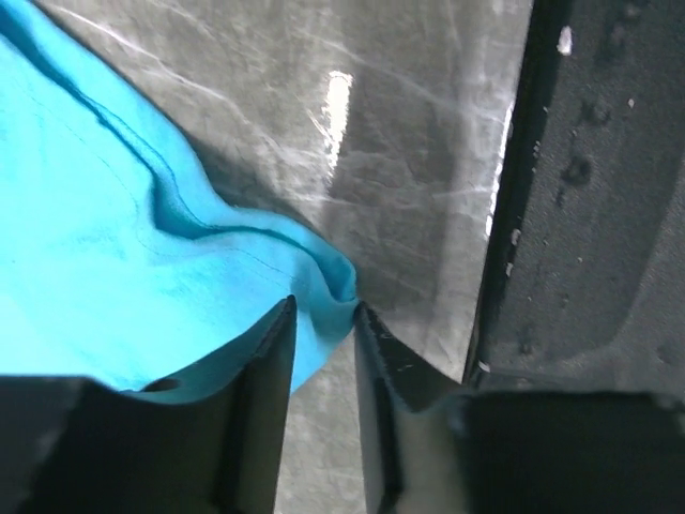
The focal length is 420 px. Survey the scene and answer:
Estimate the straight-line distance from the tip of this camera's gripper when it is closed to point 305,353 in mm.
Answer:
23

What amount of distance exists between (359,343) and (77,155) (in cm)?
11.4

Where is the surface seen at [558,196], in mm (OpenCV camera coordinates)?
(61, -18, 116)

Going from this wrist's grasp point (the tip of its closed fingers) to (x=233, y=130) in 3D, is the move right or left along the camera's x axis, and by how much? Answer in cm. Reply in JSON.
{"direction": "left", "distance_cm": 2.7}

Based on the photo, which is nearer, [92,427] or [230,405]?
[92,427]

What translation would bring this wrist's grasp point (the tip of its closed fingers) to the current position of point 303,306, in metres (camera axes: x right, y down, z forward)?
(-0.008, -0.001, 0.001)

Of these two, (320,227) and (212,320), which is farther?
(212,320)

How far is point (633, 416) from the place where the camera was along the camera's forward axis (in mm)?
32

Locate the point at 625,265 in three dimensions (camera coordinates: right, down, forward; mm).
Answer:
(83, 2, 120)

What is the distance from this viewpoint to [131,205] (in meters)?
0.14

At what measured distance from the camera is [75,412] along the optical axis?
1.31 inches

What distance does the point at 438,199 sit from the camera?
126 millimetres

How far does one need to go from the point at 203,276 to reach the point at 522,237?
110 mm

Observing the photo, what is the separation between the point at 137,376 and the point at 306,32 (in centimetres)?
16.6

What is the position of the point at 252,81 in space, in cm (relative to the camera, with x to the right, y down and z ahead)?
(-2.6, -5.2, 12.1)

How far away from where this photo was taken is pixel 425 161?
0.397 ft

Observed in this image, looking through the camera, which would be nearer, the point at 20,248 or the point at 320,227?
the point at 320,227

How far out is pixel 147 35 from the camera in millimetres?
121

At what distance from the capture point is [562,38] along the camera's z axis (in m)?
0.10

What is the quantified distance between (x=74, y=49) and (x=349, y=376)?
0.15 meters

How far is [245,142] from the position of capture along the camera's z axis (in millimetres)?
130

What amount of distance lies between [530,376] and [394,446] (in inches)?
4.58

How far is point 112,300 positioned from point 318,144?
0.371 feet

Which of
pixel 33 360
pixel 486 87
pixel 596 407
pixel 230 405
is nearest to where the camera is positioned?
pixel 596 407

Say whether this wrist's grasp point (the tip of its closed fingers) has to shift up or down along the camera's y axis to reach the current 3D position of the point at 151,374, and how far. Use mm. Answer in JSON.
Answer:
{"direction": "down", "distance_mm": 35}

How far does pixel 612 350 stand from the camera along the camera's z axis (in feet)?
0.44

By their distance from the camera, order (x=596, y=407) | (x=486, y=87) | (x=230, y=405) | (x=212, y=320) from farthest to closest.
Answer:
(x=212, y=320), (x=486, y=87), (x=230, y=405), (x=596, y=407)
